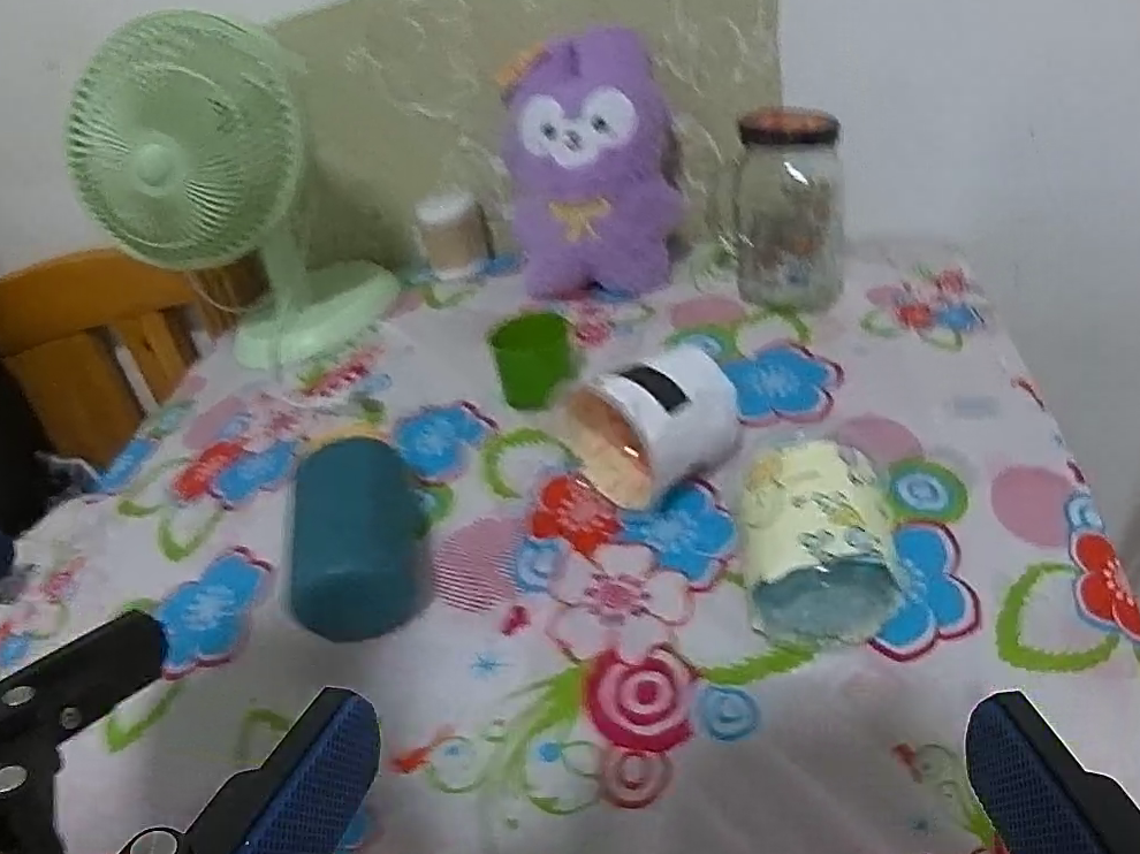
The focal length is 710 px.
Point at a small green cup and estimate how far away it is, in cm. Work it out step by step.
Location: (532, 350)
Endpoints: (497, 371), (571, 350)
Span in pixels = sqrt((571 - 497)^2 + (371 - 350)^2) = 77 px
True span ≈ 4.8 cm
Distance from the camera = focal length * true span / span in pixels = 710 * 4.8 / 77 = 44.3 cm
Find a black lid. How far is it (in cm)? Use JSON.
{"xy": [768, 127], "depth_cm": 42.7}
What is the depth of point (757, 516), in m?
0.28
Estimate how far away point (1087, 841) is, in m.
0.07
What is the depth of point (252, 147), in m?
0.39
